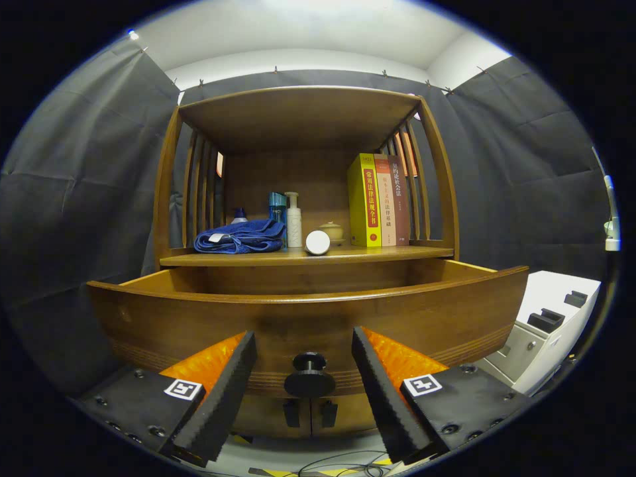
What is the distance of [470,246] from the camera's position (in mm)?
1087

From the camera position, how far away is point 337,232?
661mm

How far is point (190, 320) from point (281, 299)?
0.09 m

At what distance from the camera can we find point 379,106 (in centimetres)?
44.5

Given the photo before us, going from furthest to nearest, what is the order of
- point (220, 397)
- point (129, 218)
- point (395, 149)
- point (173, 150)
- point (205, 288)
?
point (129, 218) → point (395, 149) → point (205, 288) → point (173, 150) → point (220, 397)

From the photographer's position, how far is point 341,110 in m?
0.47

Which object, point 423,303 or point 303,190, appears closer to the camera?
point 423,303

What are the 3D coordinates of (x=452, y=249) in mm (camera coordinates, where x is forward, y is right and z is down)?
(361, 259, 21)

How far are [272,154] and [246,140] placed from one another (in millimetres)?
139

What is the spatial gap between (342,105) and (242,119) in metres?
0.27

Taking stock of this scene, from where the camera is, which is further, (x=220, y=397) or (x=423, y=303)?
(x=423, y=303)

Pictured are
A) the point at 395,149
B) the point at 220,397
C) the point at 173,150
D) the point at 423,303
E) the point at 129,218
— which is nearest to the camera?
the point at 220,397

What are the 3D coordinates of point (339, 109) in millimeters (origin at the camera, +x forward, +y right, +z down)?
(472, 62, -388)

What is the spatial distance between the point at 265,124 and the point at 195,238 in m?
0.41

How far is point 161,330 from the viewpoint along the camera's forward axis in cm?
16.0

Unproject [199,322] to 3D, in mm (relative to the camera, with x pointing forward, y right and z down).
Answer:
(162, -106, 87)

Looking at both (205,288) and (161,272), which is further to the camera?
(205,288)

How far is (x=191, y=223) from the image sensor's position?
1.648 feet

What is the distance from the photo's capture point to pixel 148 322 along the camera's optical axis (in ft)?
0.52

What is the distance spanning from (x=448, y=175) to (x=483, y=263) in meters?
1.11

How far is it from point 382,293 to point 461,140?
160.8 cm

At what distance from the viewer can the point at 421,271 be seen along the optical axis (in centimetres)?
45.3

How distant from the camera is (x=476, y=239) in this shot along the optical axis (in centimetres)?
108.1
